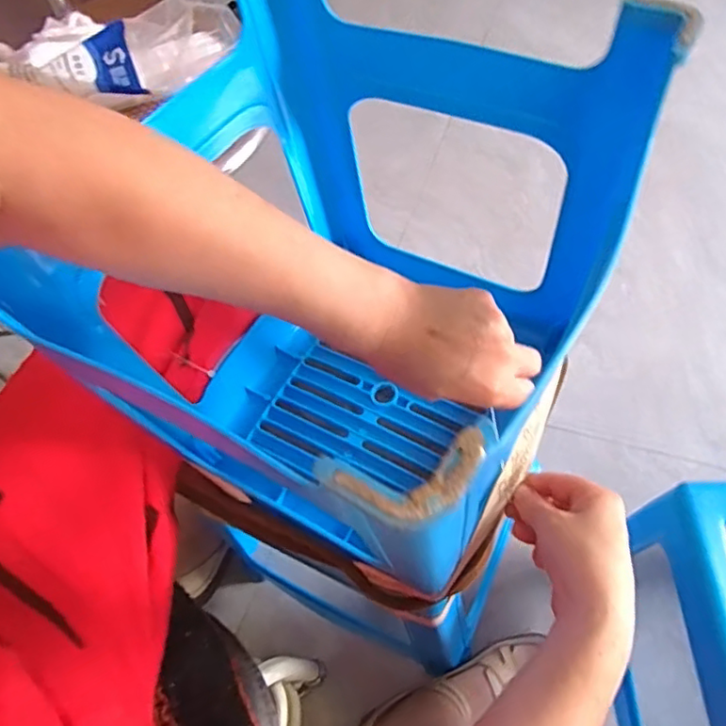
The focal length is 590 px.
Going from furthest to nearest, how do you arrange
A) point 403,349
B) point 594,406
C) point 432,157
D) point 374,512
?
point 432,157 → point 594,406 → point 403,349 → point 374,512

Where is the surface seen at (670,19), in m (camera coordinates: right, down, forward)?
(0.171, -0.191, 0.314)

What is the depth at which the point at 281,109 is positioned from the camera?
49.1 centimetres

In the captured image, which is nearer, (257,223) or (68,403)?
(257,223)

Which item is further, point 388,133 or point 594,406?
point 388,133

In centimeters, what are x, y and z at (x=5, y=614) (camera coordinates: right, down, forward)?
(-21.9, 15.4, 38.2)

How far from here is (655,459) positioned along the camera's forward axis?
0.843 m

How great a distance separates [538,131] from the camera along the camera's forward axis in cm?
42.6

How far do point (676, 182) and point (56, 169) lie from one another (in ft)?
3.483

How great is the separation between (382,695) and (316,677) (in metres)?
0.086

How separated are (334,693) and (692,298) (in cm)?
79.9

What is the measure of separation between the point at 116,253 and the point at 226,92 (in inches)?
8.87

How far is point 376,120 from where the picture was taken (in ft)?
4.005

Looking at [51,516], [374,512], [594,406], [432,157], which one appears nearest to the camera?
[374,512]

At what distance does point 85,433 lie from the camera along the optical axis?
48.1 cm

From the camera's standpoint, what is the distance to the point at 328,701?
2.462ft

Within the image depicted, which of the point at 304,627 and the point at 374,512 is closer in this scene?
the point at 374,512

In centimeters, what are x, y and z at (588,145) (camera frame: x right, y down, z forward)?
(15.6, -15.0, 39.6)

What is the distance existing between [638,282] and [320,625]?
2.378 ft

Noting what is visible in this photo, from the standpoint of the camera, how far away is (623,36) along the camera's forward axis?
340mm

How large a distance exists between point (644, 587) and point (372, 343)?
617mm

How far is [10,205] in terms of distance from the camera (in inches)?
10.73

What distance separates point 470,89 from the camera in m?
0.433
